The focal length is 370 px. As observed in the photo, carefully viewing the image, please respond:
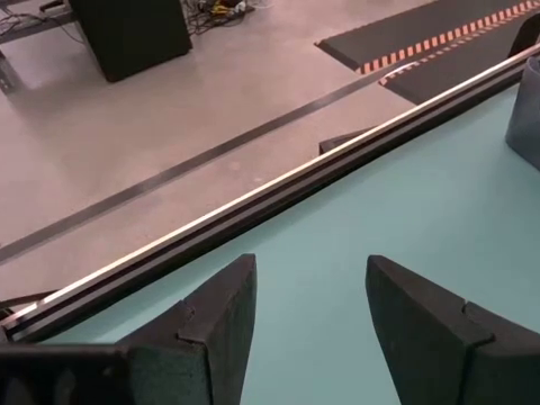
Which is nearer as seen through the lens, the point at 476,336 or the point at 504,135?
the point at 476,336

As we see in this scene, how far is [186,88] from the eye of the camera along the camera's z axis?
2.11 m

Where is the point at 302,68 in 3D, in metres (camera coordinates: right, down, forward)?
(0.185, -0.771, 2.091)

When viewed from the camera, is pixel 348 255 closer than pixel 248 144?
Yes

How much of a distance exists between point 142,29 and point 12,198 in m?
1.18

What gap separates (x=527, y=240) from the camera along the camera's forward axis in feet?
0.93

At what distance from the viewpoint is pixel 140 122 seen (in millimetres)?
1943

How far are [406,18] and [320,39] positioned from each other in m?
0.57

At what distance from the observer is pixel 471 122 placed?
38.4 cm

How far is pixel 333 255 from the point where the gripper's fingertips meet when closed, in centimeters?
19.2

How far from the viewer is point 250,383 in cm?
23.6

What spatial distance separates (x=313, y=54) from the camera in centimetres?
218.0

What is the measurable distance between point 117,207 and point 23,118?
108.8 cm

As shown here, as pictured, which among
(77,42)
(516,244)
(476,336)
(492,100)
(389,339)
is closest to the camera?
(476,336)

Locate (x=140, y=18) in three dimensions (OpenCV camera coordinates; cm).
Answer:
(-74.3, -105.3, 210.1)

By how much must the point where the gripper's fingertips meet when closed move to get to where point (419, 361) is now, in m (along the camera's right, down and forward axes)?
(0.018, 0.013, -0.035)

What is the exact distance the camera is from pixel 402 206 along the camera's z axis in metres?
0.32

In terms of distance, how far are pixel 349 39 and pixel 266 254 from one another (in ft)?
7.23

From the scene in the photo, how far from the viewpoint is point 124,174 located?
167.6 cm

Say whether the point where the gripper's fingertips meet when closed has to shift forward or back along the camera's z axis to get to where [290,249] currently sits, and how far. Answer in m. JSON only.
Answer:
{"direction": "forward", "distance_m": 0.196}

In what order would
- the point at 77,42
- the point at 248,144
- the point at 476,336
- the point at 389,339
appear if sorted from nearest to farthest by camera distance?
the point at 476,336 → the point at 389,339 → the point at 248,144 → the point at 77,42

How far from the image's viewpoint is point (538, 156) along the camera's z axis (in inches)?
12.80

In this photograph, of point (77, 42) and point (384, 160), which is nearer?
point (384, 160)

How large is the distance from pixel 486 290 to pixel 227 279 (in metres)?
0.24

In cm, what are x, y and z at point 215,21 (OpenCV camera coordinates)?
(-39.2, -130.3, 264.1)

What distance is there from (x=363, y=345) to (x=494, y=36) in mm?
2368

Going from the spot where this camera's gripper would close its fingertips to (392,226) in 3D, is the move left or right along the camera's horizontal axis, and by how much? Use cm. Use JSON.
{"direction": "right", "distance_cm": 9.1}
